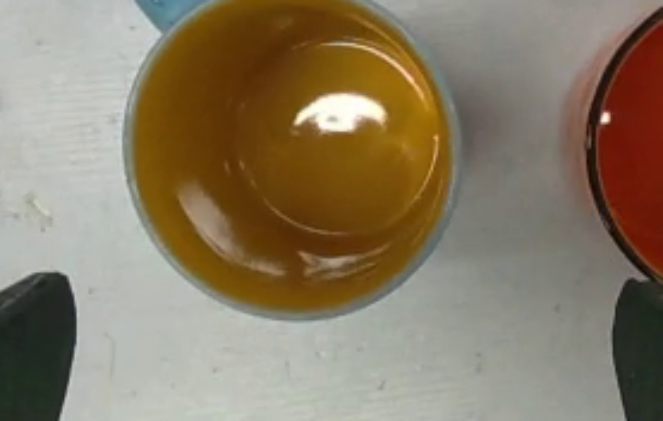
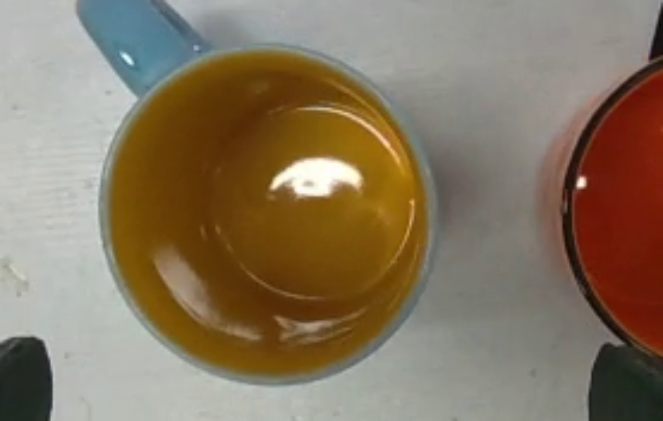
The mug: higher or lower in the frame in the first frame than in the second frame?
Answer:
higher
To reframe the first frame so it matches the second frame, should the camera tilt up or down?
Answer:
up
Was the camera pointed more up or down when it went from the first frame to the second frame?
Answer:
up
